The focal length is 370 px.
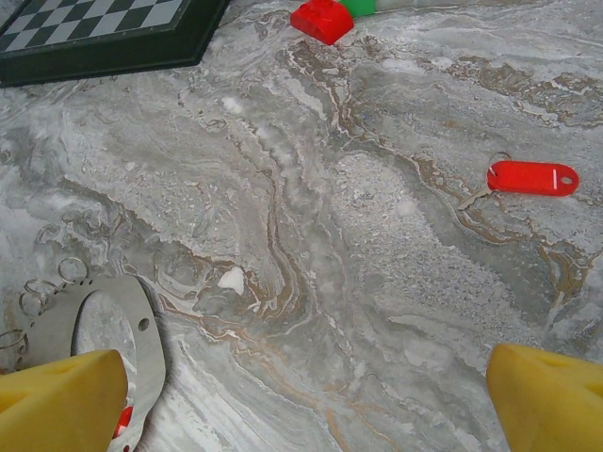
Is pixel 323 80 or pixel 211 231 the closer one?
pixel 211 231

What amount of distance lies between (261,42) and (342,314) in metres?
0.30

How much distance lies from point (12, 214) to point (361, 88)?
1.214 ft

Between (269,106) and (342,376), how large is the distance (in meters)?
0.23

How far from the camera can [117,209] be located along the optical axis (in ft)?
1.08

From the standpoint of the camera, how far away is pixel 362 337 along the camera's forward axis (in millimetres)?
211

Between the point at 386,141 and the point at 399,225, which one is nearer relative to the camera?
the point at 399,225

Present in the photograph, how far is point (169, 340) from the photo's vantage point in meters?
0.25

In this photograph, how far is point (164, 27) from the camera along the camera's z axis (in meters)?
0.38

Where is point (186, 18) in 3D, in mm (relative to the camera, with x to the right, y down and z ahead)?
(-123, -219, 383)

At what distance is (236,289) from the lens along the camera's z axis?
0.25 m

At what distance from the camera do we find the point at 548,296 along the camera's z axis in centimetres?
19.2

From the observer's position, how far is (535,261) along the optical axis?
20.1 centimetres

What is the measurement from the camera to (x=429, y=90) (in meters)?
0.28

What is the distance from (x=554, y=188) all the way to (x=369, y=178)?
111mm

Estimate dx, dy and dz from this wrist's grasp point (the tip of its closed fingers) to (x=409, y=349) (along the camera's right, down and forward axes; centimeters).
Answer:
(5.7, 3.2, 10.7)

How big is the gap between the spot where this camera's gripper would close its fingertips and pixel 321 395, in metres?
0.12

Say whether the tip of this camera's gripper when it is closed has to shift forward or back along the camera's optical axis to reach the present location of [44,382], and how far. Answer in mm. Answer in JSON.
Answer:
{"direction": "back", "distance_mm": 19}

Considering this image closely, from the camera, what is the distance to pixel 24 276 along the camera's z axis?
326 millimetres

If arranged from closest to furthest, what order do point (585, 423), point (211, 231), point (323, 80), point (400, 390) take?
point (585, 423), point (400, 390), point (211, 231), point (323, 80)

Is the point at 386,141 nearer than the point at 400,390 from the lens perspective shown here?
No

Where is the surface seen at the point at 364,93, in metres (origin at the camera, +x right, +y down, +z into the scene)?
(0.050, -0.109, 0.302)

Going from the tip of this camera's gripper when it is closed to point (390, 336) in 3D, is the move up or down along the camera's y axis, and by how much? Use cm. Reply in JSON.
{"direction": "down", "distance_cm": 2.7}

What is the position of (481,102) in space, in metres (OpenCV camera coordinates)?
(0.129, -0.089, 0.262)

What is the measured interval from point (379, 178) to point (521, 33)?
0.539 ft

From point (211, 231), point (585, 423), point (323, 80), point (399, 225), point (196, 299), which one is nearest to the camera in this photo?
point (585, 423)

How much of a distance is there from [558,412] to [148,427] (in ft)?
0.75
